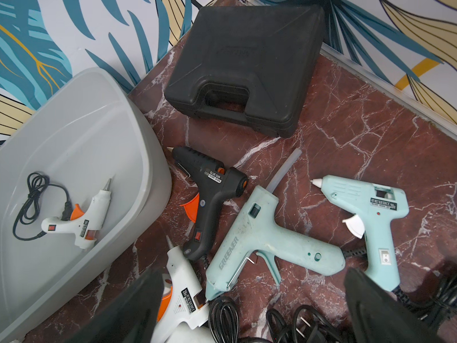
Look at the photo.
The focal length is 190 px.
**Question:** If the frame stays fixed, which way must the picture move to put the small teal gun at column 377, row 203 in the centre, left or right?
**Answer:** left

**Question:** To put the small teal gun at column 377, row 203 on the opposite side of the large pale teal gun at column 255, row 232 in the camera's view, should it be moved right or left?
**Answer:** left

